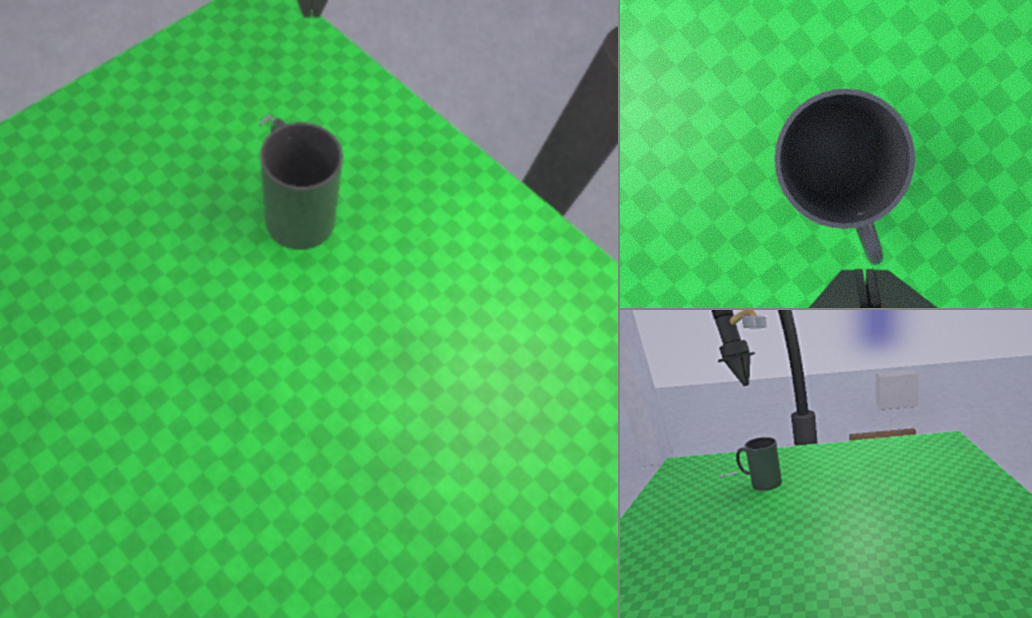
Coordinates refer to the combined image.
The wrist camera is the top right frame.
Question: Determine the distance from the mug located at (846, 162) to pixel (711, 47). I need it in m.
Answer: 0.133 m

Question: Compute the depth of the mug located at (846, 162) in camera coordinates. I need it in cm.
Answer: 35.7 cm

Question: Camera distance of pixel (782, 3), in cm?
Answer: 35.2 cm

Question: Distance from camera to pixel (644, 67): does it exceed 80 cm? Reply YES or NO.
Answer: NO

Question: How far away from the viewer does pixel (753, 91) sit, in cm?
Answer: 35.5 cm

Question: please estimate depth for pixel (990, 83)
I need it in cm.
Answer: 36.2 cm

